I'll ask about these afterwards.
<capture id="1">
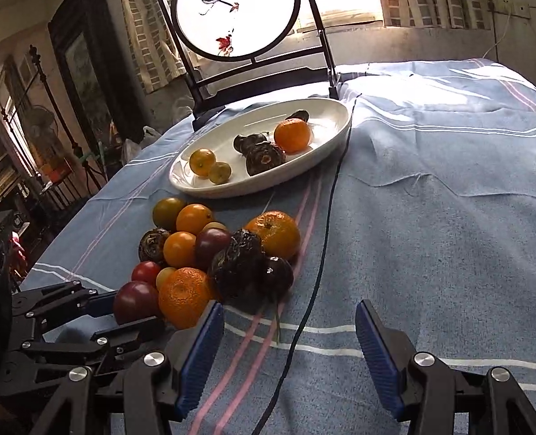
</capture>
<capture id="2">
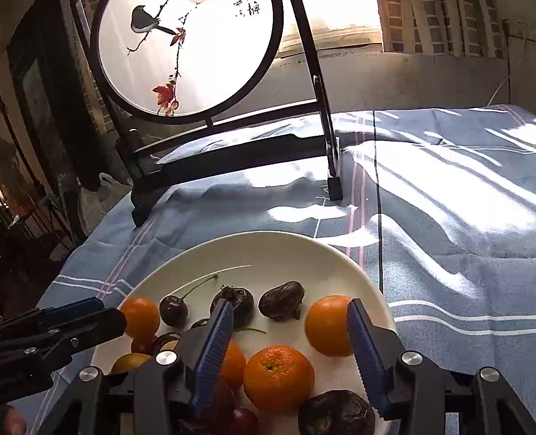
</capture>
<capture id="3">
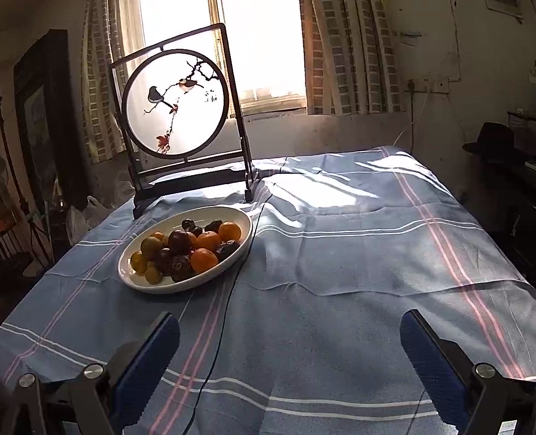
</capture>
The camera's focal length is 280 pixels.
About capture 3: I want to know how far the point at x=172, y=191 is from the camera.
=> 76.3 cm.
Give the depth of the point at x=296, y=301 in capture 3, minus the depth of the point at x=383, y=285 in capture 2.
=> 11.1 cm.
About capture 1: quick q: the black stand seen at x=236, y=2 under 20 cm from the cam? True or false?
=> False.
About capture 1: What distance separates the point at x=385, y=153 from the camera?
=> 26.1 cm.
